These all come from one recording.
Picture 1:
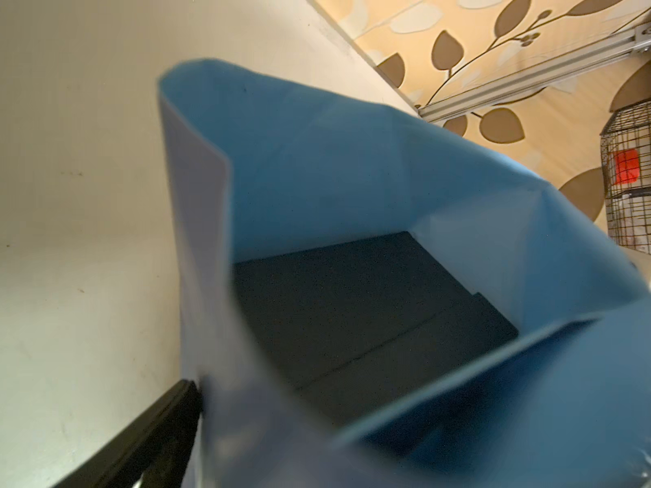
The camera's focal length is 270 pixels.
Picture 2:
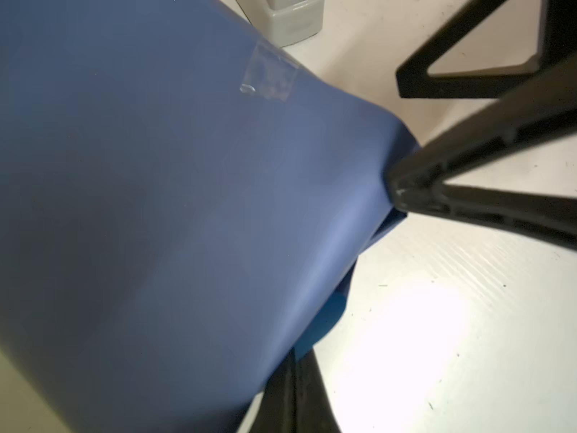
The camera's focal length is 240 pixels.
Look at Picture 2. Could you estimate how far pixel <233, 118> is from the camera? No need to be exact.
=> 3 inches
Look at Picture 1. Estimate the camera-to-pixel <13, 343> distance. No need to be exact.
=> 5 inches
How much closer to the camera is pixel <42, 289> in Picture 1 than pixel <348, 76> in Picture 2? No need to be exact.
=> 2 inches
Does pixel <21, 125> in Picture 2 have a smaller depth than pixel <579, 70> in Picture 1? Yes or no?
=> yes
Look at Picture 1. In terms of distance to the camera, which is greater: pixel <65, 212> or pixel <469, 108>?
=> pixel <469, 108>
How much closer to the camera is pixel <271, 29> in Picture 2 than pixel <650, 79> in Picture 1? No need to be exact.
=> 11 inches
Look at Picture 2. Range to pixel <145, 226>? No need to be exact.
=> 3 inches
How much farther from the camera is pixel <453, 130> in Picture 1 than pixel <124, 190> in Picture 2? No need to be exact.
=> 23 inches
